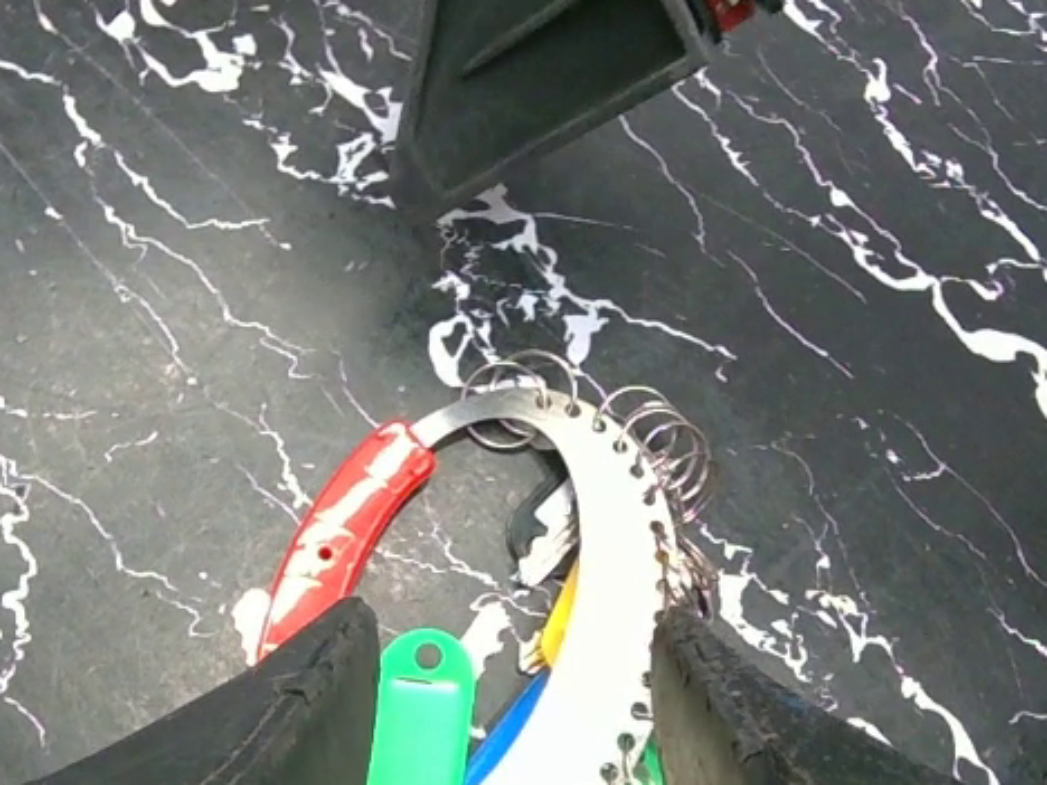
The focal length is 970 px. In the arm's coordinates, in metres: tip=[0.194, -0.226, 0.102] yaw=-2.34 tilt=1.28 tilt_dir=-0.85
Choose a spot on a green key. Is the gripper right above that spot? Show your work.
Green key: at (428, 685)
Where the gripper would land: (431, 705)
Error right in the image ≈ -0.001 m
Error up in the image ≈ 0.005 m
Image right, in the arm's axes = (cos(yaw), sin(yaw)) = (cos(-2.34), sin(-2.34)) = (-0.696, -0.718)
Image up, in the arm's axes = (-sin(yaw), cos(yaw)) = (0.718, -0.696)
Move = error right * image right + error up * image up = -0.001 * (-0.696, -0.718) + 0.005 * (0.718, -0.696) = (0.004, -0.003) m
Goal = tip + move = (0.194, -0.226) + (0.004, -0.003) = (0.198, -0.229) m
Distance to move = sqrt(0.004^2 + (-0.003)^2) = 0.005 m
Lined up (within 0.02 m)? 0.005 < 0.02, so yes
